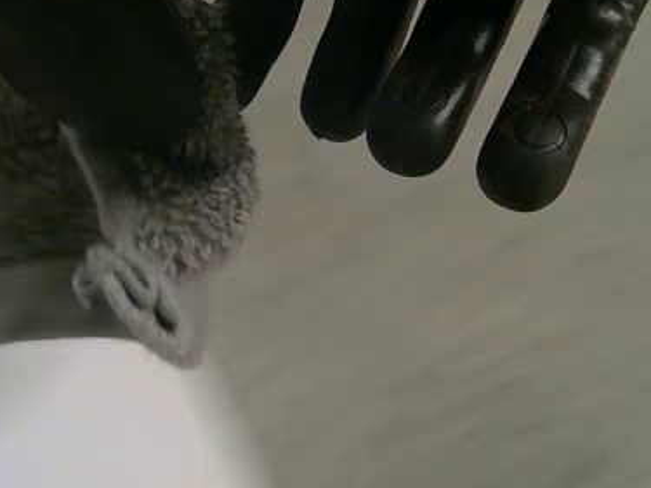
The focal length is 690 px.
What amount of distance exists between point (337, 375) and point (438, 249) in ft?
0.473

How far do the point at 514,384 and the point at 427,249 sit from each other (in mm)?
136

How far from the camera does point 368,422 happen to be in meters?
0.615

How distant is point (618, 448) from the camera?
1.912 feet

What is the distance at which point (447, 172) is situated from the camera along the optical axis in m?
0.550

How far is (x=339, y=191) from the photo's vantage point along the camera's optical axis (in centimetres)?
56.7

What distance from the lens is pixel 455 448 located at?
1.993 ft

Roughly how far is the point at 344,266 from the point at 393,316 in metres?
0.059

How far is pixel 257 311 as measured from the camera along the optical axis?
0.605 m

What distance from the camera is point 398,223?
566 millimetres

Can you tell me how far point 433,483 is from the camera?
61.9 centimetres

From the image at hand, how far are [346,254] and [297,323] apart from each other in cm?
7.7

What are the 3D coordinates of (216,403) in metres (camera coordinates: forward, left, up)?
(0.534, 0.084, -0.122)

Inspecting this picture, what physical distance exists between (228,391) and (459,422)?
0.200m

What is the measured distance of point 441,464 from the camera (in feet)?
2.010

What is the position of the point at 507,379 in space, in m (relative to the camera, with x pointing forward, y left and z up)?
(0.584, -0.152, -0.112)

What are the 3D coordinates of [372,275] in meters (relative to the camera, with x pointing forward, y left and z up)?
(0.580, -0.039, -0.026)

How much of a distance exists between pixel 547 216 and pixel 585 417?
174mm
